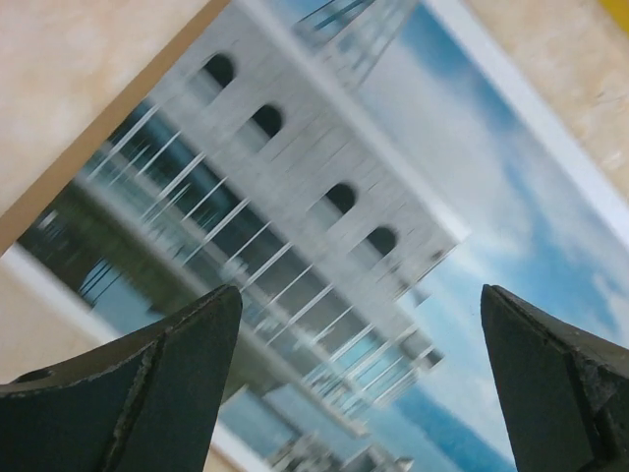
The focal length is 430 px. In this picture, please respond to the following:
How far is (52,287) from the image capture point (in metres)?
0.28

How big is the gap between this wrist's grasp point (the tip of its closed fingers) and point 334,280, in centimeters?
11.4

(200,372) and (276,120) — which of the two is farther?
(276,120)

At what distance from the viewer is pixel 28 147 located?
0.27 meters

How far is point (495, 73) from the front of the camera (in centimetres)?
22.5

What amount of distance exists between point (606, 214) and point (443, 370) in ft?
0.45

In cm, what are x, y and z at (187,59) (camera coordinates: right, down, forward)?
(-7.0, -9.8, 24.3)

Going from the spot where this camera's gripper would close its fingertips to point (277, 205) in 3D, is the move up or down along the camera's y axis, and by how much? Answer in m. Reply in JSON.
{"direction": "up", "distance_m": 0.038}

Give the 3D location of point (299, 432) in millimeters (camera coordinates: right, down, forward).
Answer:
(-10, 133, 289)

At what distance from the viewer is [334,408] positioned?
0.926 ft

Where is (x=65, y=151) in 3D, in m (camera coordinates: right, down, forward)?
(-0.145, -0.049, 0.263)

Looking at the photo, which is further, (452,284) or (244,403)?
(244,403)

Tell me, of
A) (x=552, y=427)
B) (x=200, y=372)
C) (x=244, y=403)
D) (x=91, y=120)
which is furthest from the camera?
(x=244, y=403)

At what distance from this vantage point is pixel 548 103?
22.6cm

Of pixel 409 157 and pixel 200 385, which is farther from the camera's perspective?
pixel 409 157

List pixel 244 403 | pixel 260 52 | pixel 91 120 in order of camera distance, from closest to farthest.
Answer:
pixel 260 52 < pixel 91 120 < pixel 244 403

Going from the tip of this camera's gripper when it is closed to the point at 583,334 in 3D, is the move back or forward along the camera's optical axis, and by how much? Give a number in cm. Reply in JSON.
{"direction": "back", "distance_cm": 5.9}

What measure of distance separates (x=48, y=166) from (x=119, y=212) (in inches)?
1.92

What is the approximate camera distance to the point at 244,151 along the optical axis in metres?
0.25

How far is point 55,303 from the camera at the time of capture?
0.943 feet

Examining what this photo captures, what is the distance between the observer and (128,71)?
0.818 feet

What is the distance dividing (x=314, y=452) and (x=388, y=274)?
0.14 m

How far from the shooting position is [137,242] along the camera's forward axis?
0.888 ft

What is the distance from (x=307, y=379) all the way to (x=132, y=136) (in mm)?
183

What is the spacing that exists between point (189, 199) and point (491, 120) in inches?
7.15

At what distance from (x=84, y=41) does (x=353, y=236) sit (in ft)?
0.61

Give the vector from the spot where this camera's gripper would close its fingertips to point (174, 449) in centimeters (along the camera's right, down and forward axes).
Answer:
(-4.7, 2.9, -5.0)
